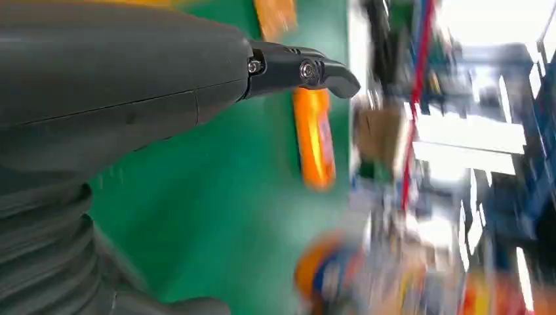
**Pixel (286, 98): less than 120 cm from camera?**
Yes.

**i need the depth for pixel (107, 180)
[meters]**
Pixel (107, 180) sits about 0.243 m away.

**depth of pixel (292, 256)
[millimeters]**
It's roughly 660 mm from the lens.

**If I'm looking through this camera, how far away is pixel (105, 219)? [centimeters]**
Somewhere near 24.7 cm.

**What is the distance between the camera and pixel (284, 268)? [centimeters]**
Its depth is about 62.8 cm.

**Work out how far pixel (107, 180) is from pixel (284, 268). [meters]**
I'd say 0.474 m.

